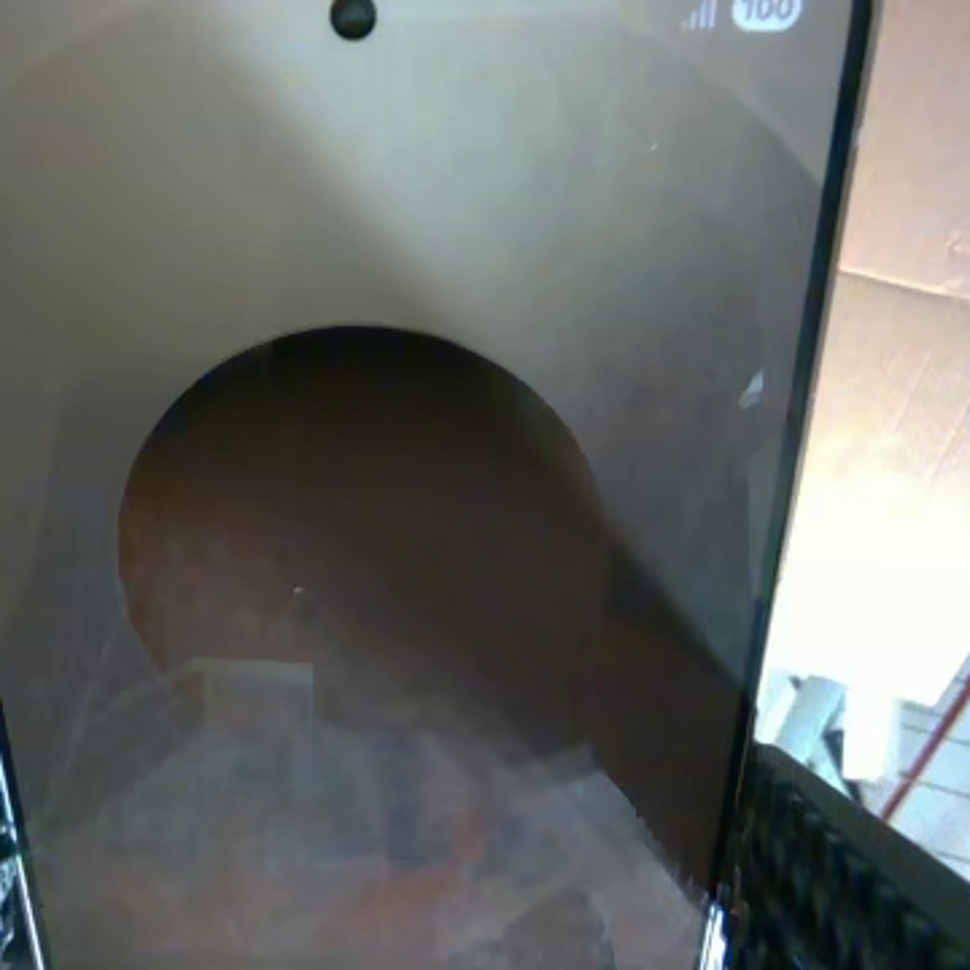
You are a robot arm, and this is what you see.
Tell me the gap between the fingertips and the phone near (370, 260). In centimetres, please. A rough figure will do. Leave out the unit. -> 6
